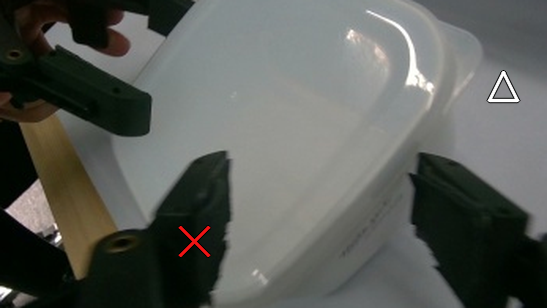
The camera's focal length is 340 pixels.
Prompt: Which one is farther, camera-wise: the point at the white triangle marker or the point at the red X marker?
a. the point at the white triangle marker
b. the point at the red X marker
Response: a

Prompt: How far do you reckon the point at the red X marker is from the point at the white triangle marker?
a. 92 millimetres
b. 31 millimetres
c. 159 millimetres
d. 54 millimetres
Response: c

